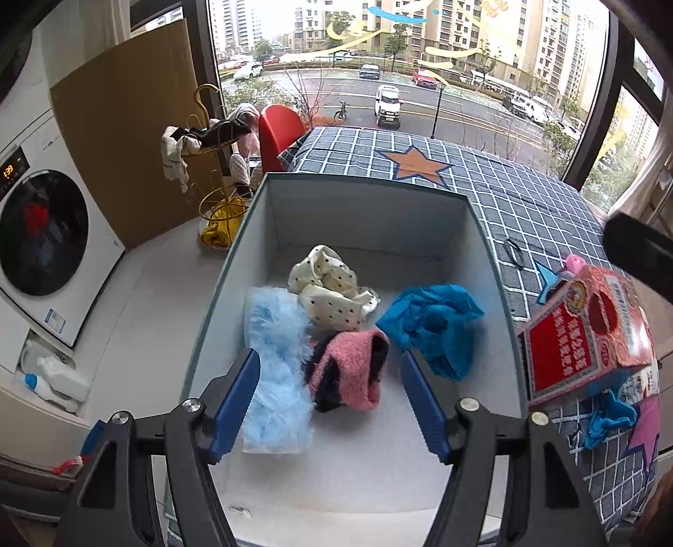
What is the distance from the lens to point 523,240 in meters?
0.34

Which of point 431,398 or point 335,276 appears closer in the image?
point 431,398

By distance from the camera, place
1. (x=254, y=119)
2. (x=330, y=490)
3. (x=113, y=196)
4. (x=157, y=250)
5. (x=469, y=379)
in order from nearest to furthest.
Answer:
(x=330, y=490), (x=469, y=379), (x=254, y=119), (x=113, y=196), (x=157, y=250)

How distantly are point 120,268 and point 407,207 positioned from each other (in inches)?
52.48

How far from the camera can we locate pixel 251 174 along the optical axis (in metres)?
1.10

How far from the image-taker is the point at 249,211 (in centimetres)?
19.7

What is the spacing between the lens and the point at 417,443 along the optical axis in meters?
0.18

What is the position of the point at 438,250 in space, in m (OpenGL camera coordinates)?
(0.120, 0.028, -0.291)

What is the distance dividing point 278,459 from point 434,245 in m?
0.27

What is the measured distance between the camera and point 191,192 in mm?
1002

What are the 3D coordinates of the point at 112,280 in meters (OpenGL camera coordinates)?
(-1.081, -0.017, -0.925)

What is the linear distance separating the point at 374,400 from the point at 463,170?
0.46 meters

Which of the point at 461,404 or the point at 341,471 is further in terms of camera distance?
the point at 341,471

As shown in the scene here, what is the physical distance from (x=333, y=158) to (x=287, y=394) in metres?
0.40

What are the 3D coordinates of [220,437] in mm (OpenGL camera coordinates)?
(-35, -49, -62)

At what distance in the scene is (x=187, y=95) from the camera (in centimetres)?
71.1

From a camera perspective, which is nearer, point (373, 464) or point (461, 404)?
point (461, 404)

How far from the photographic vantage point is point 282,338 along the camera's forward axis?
186mm

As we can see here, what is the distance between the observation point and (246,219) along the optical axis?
0.637 ft

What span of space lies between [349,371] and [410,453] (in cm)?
9.9

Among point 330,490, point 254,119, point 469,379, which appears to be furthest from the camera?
point 254,119

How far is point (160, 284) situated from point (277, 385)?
1027 mm

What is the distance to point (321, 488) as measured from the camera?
0.513ft
